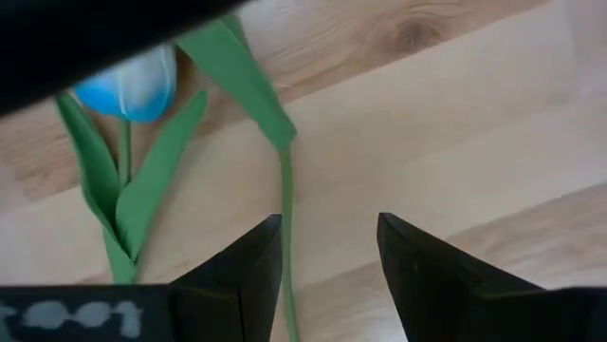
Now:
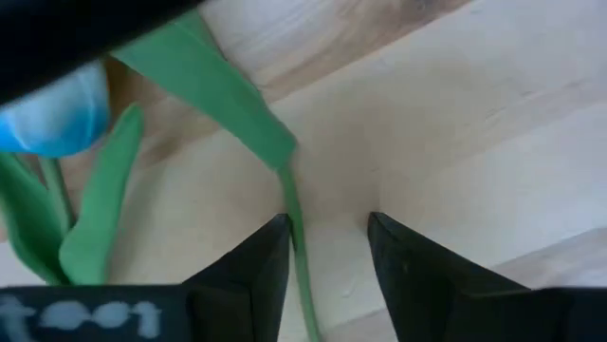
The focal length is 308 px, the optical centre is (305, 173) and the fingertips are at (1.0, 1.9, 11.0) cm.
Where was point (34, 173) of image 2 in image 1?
[100, 132]
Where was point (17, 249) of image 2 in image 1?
[85, 193]
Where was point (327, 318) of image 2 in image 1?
[300, 277]
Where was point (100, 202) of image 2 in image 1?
[155, 160]
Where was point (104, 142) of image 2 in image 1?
[170, 115]
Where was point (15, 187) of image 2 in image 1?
[86, 143]
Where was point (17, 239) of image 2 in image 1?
[85, 186]
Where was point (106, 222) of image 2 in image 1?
[161, 179]
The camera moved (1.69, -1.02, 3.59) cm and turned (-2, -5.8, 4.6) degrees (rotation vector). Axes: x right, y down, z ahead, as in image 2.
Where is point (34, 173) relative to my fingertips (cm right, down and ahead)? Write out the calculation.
Match in image 1: (100, 132)
Lens distortion: small
Corrected for the turn = (100, 132) rotated by (2, 5.8, -4.6) degrees = (139, 138)
Disparity in x = 139 - 34 = 105 px
Pixels from centre = 139 - 305 = -166 px
Depth = (focal length * move right - pixels from centre * move ahead) / disparity = (308 * 1.69 - (-166) * 3.59) / 105 = (520.52 - (-595.94)) / 105 = 1116.46 / 105 = 10.6 cm
Right of the camera = (x - centre x) * depth / focal length = (34 - 305) * 10.6 / 308 = -9.3 cm
Down from the camera = (y - centre y) * depth / focal length = (173 - 173) * 10.6 / 308 = 0.0 cm
From the fingertips = (right, down, depth) - fingertips = (-9.3, 0.0, 10.6) - (1.0, 1.9, 11.0) = (-10.3, -1.9, -0.4) cm
Between the fingers? no
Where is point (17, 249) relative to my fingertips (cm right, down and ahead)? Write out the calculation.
Match in image 1: (85, 193)
Lens distortion: small
Corrected for the turn = (85, 193) rotated by (2, 5.8, -4.6) degrees = (131, 197)
Disparity in x = 131 - 17 = 114 px
Pixels from centre = 131 - 305 = -174 px
Depth = (focal length * move right - pixels from centre * move ahead) / disparity = (308 * 1.69 - (-174) * 3.59) / 114 = (520.52 - (-624.66)) / 114 = 1145.18 / 114 = 10.0 cm
Right of the camera ≈ -9.5 cm
Down from the camera ≈ 2.5 cm
From the fingertips = (right, down, depth) - fingertips = (-9.5, 2.5, 10.0) - (1.0, 1.9, 11.0) = (-10.5, 0.6, -1.0) cm
Between the fingers? no
